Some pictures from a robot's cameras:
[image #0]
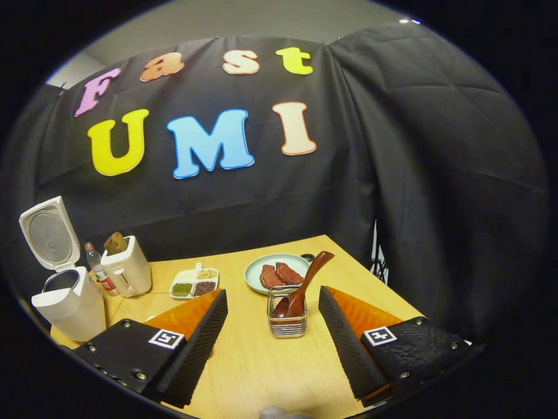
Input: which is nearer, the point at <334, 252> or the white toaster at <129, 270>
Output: It looks like the white toaster at <129, 270> is nearer.
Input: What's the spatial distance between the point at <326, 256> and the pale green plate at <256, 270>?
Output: They're about 0.342 meters apart.
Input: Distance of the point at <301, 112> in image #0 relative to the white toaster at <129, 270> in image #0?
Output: Best guess: 0.971 meters.
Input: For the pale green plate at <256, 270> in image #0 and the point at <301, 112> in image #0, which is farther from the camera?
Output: The more distant is the point at <301, 112> in image #0.
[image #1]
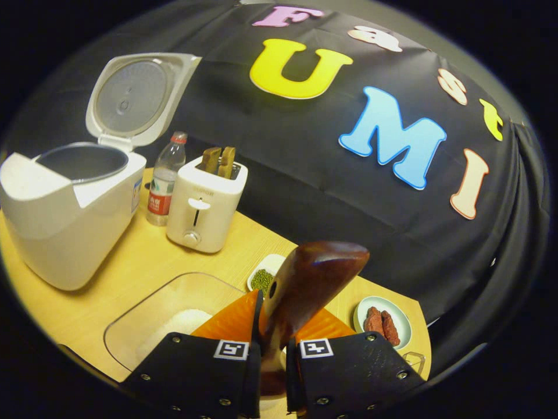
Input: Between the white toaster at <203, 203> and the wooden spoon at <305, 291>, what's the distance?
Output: ~0.250 meters
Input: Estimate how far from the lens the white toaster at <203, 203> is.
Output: Close to 0.272 meters.
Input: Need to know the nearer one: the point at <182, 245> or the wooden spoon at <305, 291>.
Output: The wooden spoon at <305, 291> is nearer the lens.
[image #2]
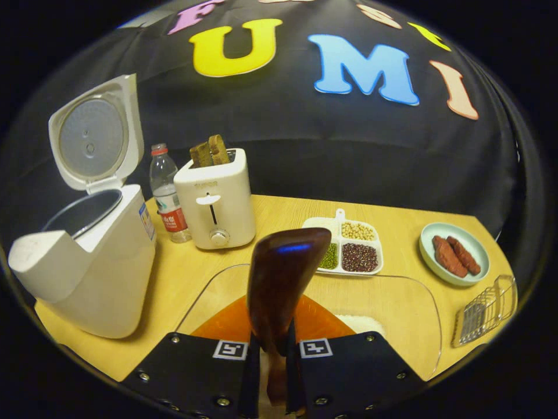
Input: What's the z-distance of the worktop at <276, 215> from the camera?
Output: About 0.416 meters.
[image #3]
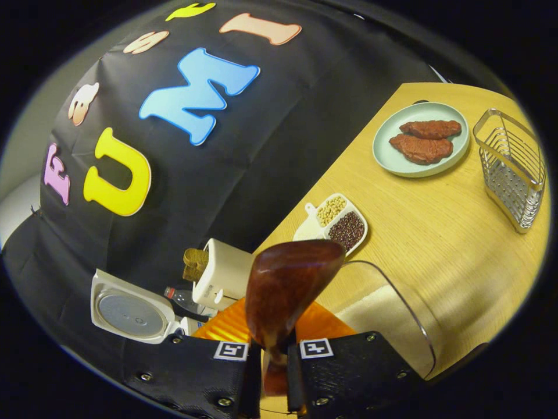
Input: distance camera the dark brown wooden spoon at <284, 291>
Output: I'd estimate 0.060 meters.
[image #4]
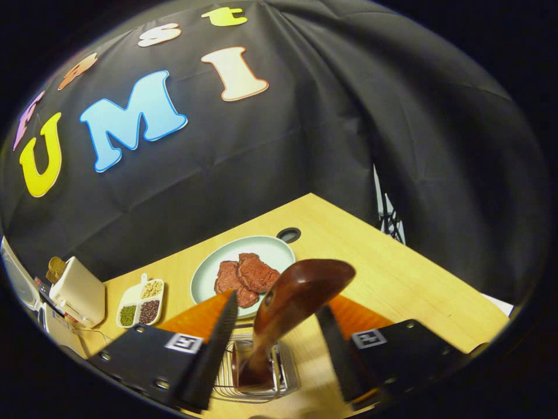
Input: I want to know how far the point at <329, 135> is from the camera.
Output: That's 0.569 meters.
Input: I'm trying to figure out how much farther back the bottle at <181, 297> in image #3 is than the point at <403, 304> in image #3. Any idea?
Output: It's 0.186 meters farther away.
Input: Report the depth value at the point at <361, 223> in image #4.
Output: Depth: 0.353 meters.
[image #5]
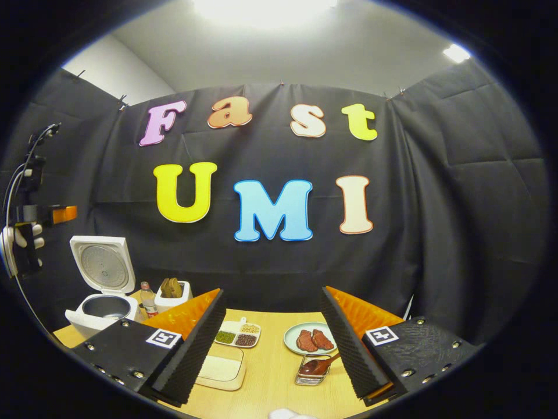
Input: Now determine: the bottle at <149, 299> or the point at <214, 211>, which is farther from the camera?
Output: It's the point at <214, 211>.
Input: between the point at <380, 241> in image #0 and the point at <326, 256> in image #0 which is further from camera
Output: The point at <380, 241> in image #0 is deeper.
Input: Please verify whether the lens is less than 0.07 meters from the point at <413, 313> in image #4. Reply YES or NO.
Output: NO
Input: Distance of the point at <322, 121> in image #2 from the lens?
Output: Around 0.461 meters.
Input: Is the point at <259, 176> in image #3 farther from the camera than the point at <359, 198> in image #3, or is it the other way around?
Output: The farther one is the point at <259, 176> in image #3.
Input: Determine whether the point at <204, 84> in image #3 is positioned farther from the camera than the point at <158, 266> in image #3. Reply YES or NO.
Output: NO
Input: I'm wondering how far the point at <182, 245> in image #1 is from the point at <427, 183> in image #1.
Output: They're about 0.731 meters apart.
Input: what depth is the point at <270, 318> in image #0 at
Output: It's about 0.284 meters away.
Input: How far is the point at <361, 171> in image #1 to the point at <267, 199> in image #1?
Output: It's about 0.314 meters.
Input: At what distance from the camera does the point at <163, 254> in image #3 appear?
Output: Somewhere near 0.624 meters.
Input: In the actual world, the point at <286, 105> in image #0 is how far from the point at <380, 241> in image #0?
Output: Around 0.884 meters, point to point.
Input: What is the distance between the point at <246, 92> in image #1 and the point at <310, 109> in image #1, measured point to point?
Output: Just about 0.221 meters.
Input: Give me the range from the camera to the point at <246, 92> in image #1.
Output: I'd estimate 0.501 meters.
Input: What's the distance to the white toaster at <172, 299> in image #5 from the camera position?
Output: Depth: 0.472 meters.
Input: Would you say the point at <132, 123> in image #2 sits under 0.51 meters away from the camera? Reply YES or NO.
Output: YES
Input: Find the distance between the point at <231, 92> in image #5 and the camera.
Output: About 0.844 meters from the camera.
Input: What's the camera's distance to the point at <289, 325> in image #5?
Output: Somewhere near 0.576 meters.
